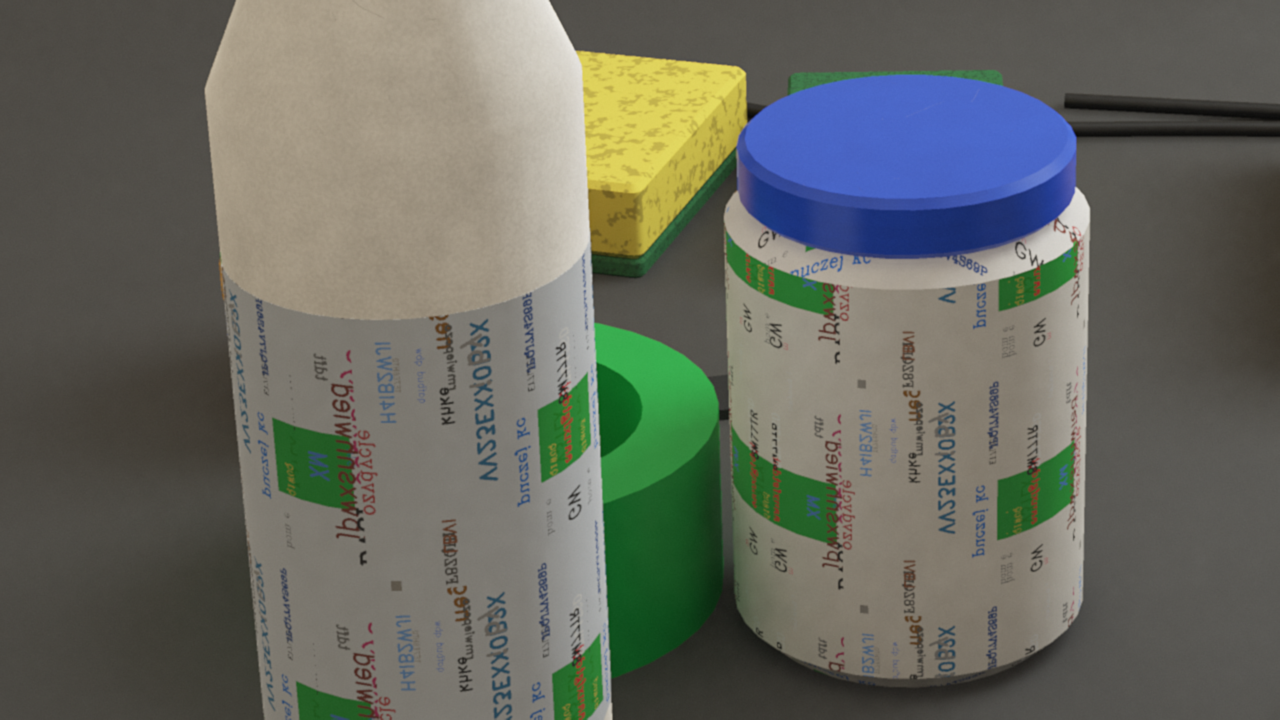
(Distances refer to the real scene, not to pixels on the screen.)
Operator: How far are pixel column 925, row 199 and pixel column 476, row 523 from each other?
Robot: Roughly 142 mm
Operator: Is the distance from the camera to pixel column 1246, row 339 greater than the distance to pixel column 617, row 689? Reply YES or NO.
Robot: YES
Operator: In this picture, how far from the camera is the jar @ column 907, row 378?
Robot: Roughly 833 mm
